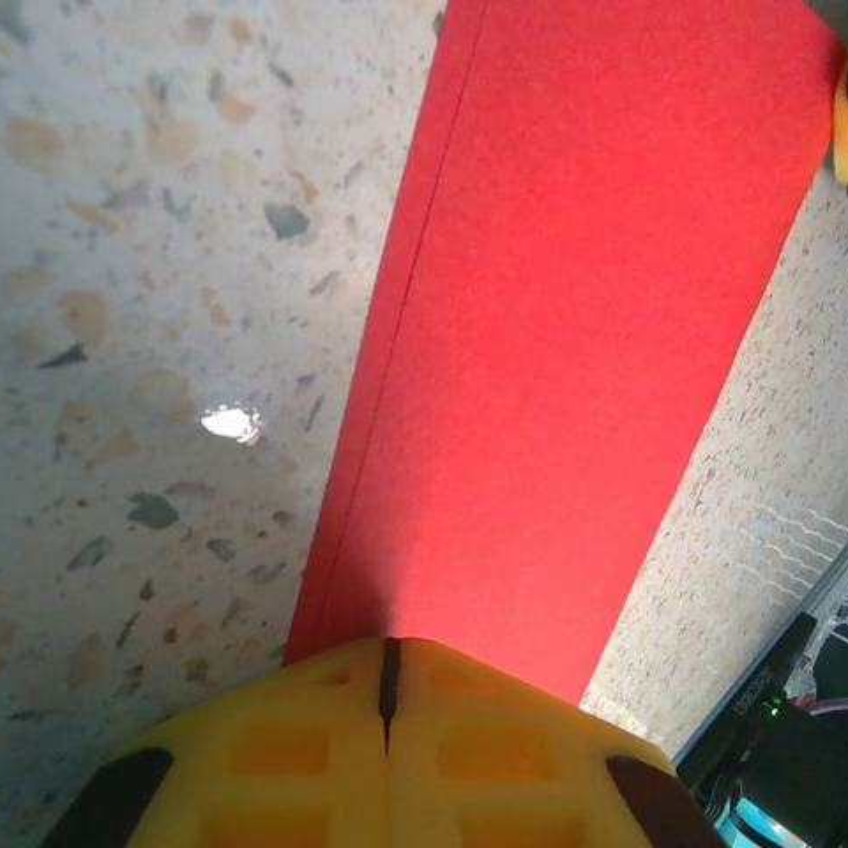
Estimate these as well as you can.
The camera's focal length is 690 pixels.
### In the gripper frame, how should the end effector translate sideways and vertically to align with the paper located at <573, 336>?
right: 25 millimetres, then up: 41 millimetres

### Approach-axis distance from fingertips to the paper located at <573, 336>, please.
21 millimetres

